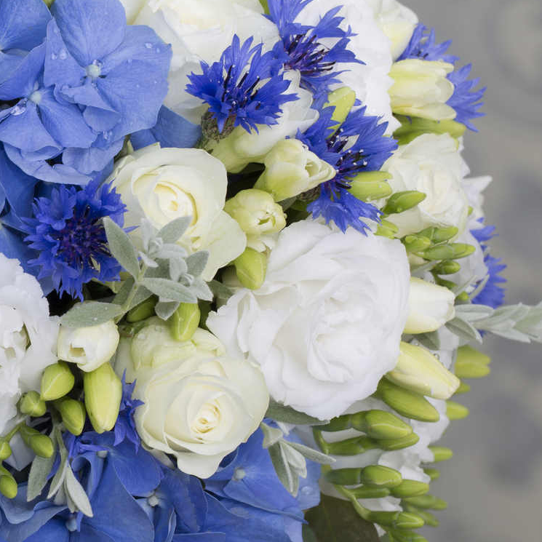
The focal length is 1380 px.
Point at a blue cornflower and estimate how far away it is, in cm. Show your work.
Position in the image: (346, 164)
Opposite edges: (339, 228), (355, 108)
Apparent size = √((355 - 339)² + (228 - 108)²) = 121 px
Real size ≈ 3.4 cm
Depth = focal length · real size / apparent size = 1380 · 3.4 / 121 = 38.8 cm
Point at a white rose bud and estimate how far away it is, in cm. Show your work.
Position in the image: (193, 397)
Opposite edges: (135, 337), (237, 444)
Apparent size = √((237 - 135)² + (444 - 337)²) = 148 px
Real size ≈ 4.0 cm
Depth = focal length · real size / apparent size = 1380 · 4.0 / 148 = 37.3 cm
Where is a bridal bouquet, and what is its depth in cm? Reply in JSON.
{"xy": [27, 258], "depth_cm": 37.9}
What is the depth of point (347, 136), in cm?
38.8
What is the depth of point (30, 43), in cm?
38.2
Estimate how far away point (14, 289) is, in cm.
36.2
